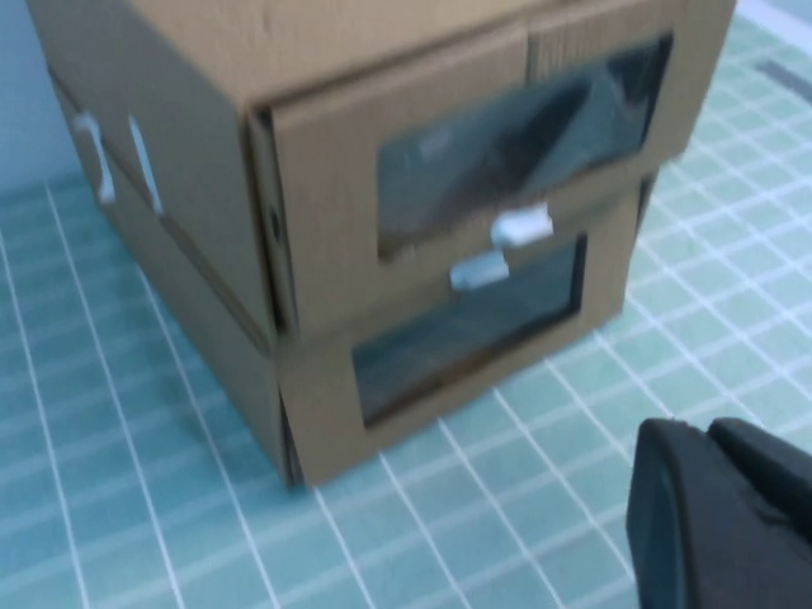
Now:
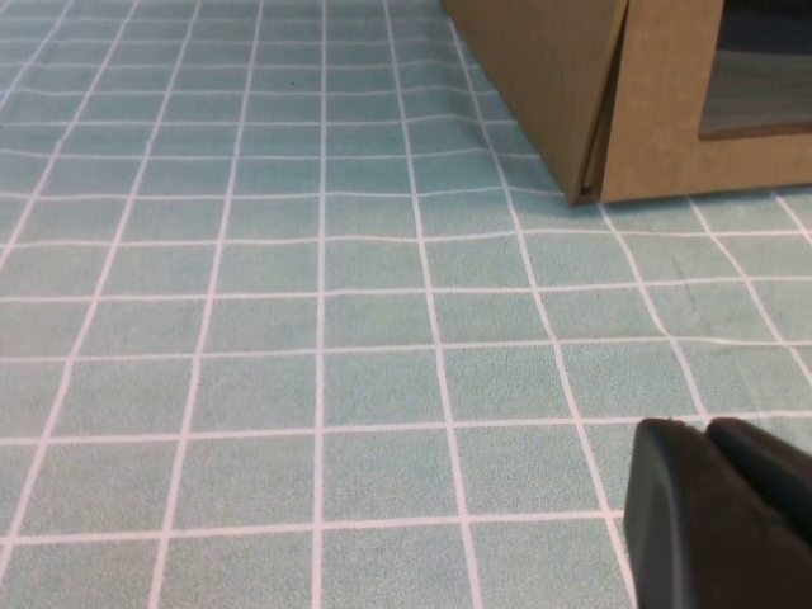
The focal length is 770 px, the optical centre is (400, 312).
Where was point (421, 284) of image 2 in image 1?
out of view
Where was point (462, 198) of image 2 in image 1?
[198, 516]
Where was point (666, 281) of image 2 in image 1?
[370, 554]
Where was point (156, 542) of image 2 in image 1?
out of view
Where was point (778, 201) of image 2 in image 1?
[441, 426]
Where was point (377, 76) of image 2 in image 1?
[87, 372]
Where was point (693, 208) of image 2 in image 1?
[381, 460]
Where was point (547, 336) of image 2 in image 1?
out of view
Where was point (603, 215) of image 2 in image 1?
[315, 491]
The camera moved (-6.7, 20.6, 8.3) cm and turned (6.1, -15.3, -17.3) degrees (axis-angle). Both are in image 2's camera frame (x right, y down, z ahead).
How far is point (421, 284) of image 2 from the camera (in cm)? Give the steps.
In image 1: out of view, so can't triangulate
Estimated depth ≈ 33.6 cm
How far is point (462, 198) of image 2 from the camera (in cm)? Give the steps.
In image 1: (198, 516)
Lens distortion: small
Corrected for the turn = (198, 516) rotated by (-6.1, 15.3, 17.3) degrees = (340, 556)
Disparity in y = 556 − 198 = 358 px
Pixels from centre = 556 − 312 = 244 px
Depth = (focal length × move down − pixels from centre × move ahead) ÷ disparity = (770 × 20.6 − 244 × 8.3) ÷ 358 = (15862 − 2025.2) ÷ 358 = 13836.8 ÷ 358 = 38.7 cm
